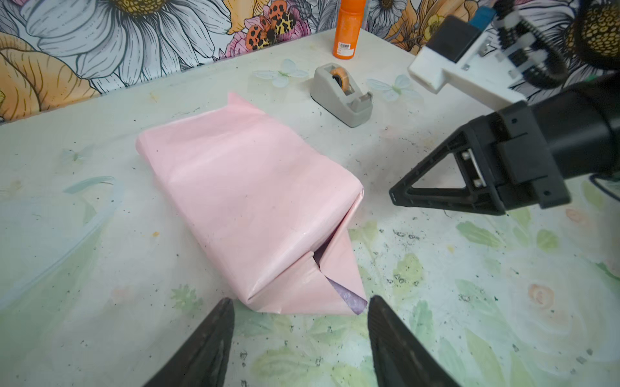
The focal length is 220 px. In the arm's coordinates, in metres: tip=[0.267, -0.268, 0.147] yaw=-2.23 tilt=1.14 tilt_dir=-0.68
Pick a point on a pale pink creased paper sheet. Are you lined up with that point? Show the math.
Pale pink creased paper sheet: pixel (263, 198)
Where the gripper would land, going straight down: (293, 343)
Error right in the picture: about -0.030 m
Error up in the picture: about 0.096 m
Picture right, in the arm's axes = (cos(yaw), sin(yaw)) = (cos(-2.23), sin(-2.23)) = (-0.612, -0.790)
Picture up, in the arm's axes = (-sin(yaw), cos(yaw)) = (0.790, -0.612)
Move = error right * picture right + error up * picture up = -0.030 * (-0.612, -0.790) + 0.096 * (0.790, -0.612) = (0.094, -0.035) m
Goal = tip + move = (0.267, -0.268) + (0.094, -0.035) = (0.361, -0.303) m
Distance to move = sqrt(0.094^2 + (-0.035)^2) = 0.100 m
Lined up (within 0.02 m)? 0.100 >= 0.02, so no
